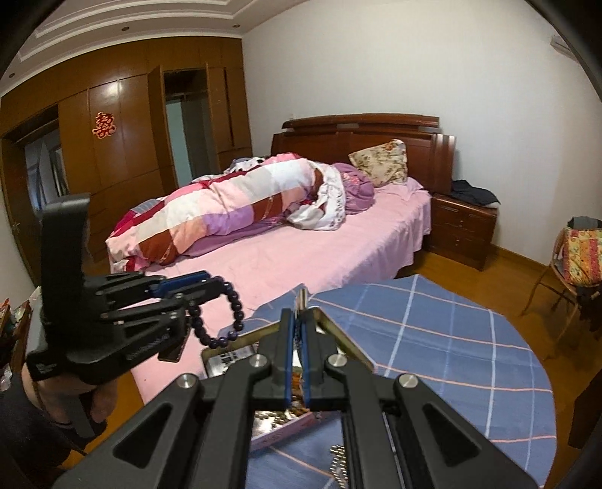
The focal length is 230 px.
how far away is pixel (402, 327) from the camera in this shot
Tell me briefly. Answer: Pixel (402, 327) sits 0.34 m from the camera.
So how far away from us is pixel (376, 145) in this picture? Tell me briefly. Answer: The z-distance from the camera to pixel (376, 145) is 1.68 m.
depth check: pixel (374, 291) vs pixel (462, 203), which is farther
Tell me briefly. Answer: Between pixel (374, 291) and pixel (462, 203), the object deeper in the scene is pixel (462, 203).
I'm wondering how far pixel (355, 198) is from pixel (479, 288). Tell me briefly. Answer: Measured in 3D, the distance from pixel (479, 288) to pixel (355, 198) is 1.05 m.
